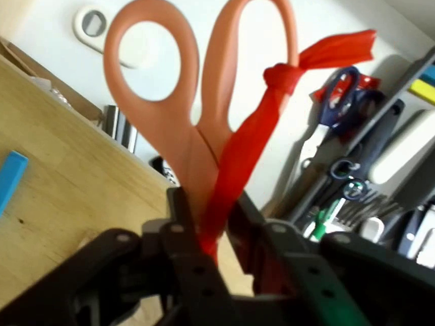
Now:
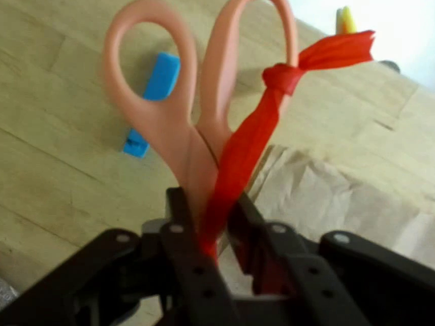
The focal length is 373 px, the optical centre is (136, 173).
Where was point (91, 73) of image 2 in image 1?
out of view
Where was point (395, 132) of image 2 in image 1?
hidden
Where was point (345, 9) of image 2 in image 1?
hidden
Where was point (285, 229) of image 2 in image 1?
on the gripper
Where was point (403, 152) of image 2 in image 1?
hidden
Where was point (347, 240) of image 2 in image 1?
on the gripper
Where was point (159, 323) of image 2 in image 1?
on the gripper
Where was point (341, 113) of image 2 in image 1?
[137, 214]
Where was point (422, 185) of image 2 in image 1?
hidden
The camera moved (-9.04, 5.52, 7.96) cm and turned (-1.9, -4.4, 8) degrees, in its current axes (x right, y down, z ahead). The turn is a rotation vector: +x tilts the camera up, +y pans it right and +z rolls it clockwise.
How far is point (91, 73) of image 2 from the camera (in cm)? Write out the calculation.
In image 1: out of view, so can't triangulate
Depth by eye: about 22.7 cm
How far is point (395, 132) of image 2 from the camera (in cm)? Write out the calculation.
In image 1: hidden, so can't triangulate
Depth by eye: about 21.4 cm
